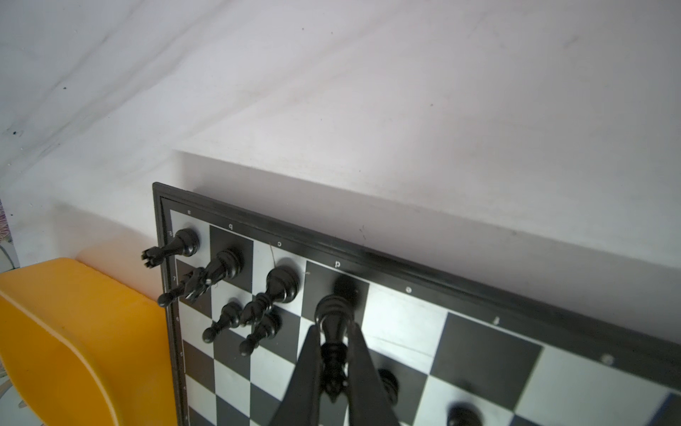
Input: For this image, determine the depth of the board at 486,350.
Output: approximately 10.2cm
Input: How far away from the viewer does point 145,70 sit?
Output: approximately 17.4cm
Input: Work out how far point 243,241 is from the camera's viewpoint.
Output: approximately 14.4cm
Input: How much further from the lens than point 459,264 is point 150,329?
Output: approximately 9.1cm
Input: Along the viewing direction, how far away is point 357,405?
Output: approximately 5.8cm
Input: Looking at this photo, what's the depth of point 192,318?
Output: approximately 18.4cm
Input: What's the z-distance of point 359,141 from the camera?
Output: approximately 12.5cm
